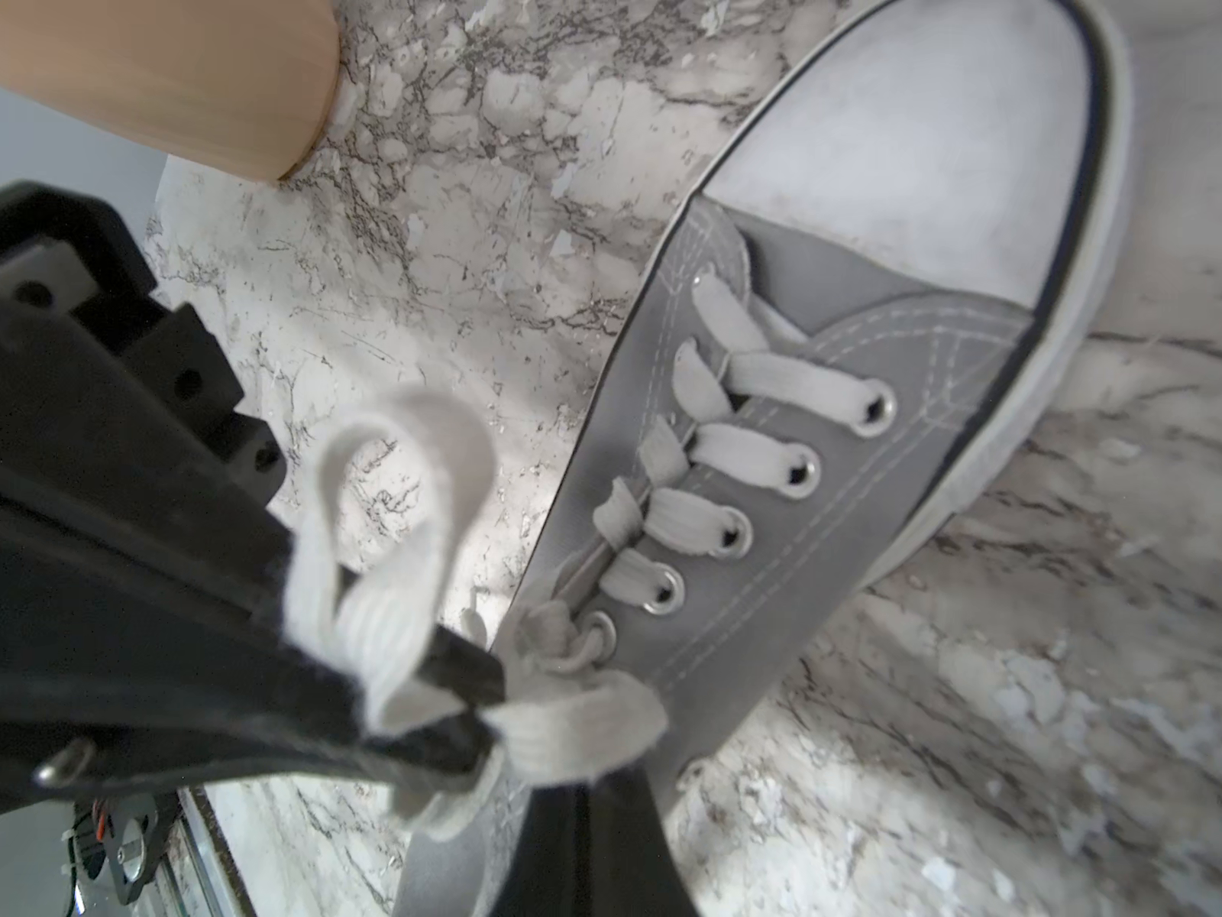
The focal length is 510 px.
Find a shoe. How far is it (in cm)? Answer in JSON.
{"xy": [884, 259], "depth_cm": 9.1}
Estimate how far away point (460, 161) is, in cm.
22.4
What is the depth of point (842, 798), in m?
0.123
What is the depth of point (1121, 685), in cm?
10.0
